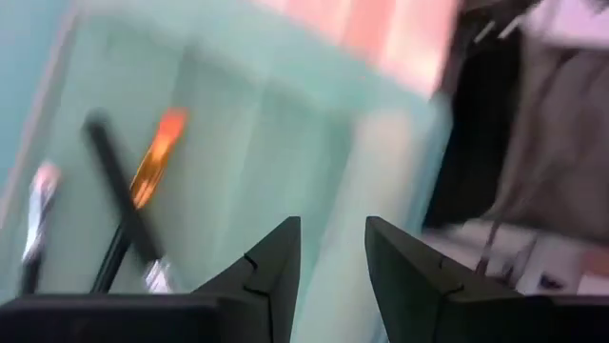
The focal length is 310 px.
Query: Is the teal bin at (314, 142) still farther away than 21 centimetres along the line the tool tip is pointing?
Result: no
